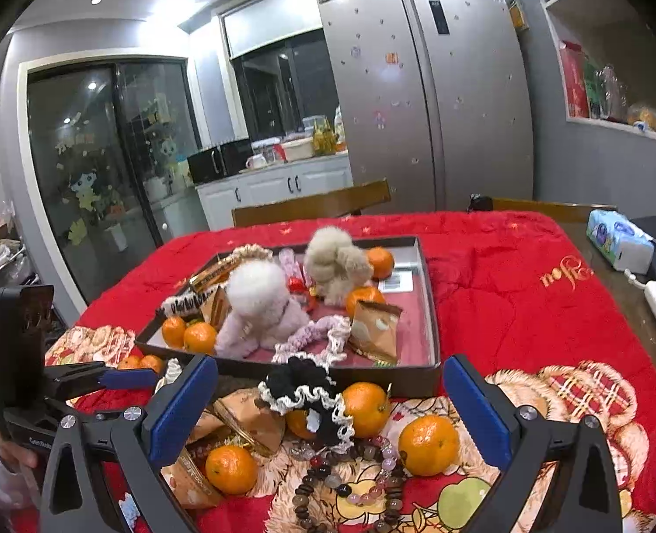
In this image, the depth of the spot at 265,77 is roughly 1.829 m.
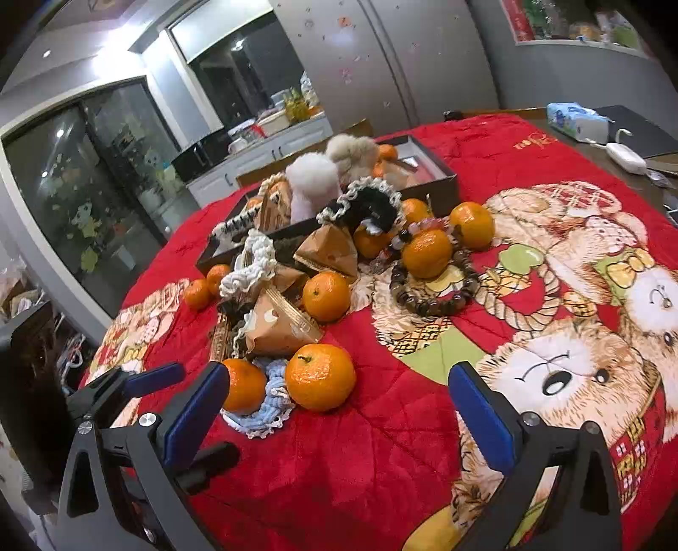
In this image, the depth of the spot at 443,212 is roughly 0.236 m.
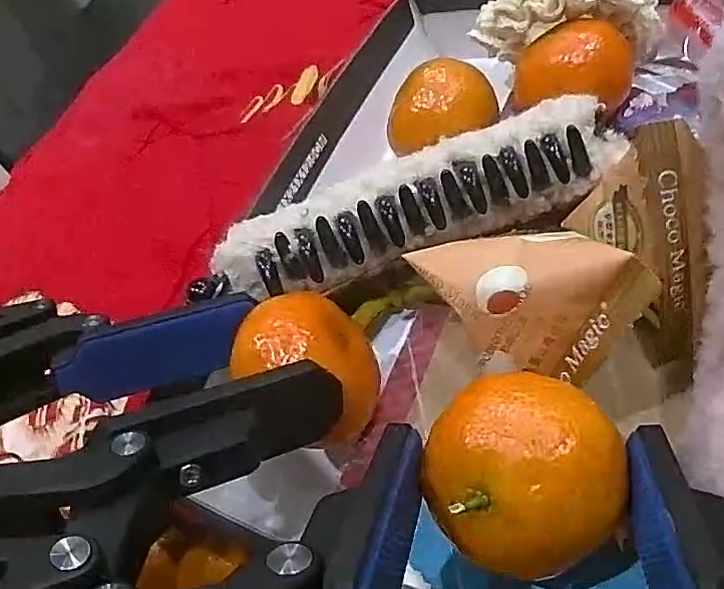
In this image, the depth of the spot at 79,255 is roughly 0.313 m.
